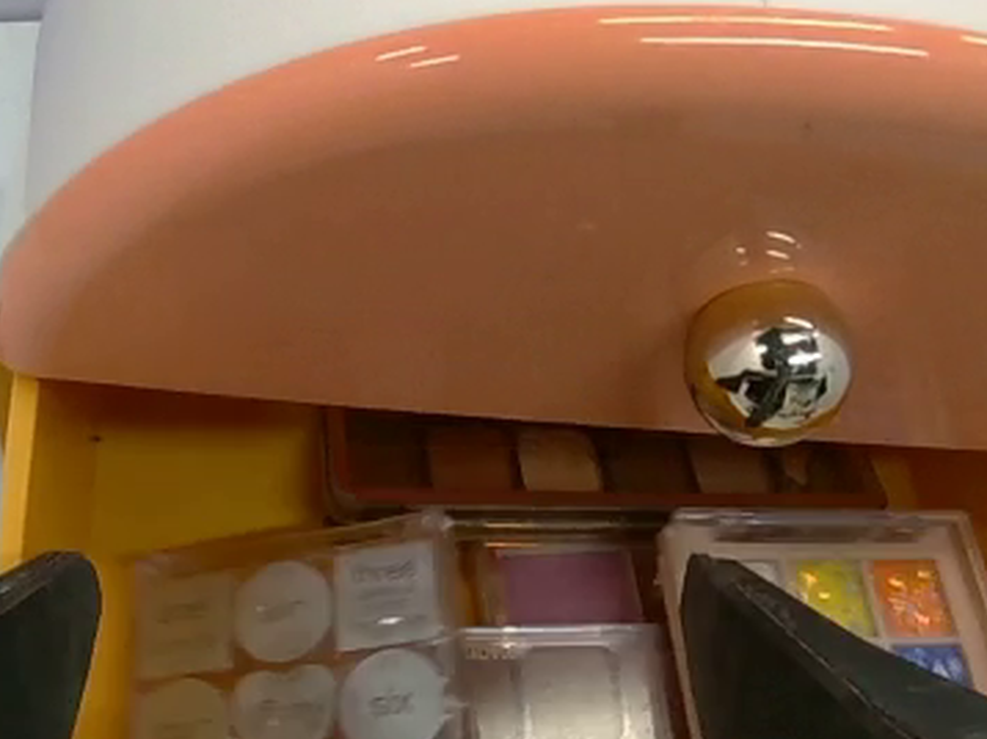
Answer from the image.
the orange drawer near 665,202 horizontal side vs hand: right
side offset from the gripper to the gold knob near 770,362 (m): 0.051 to the right
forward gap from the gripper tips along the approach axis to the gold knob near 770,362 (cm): 1.9
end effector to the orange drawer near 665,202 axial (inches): 1.1
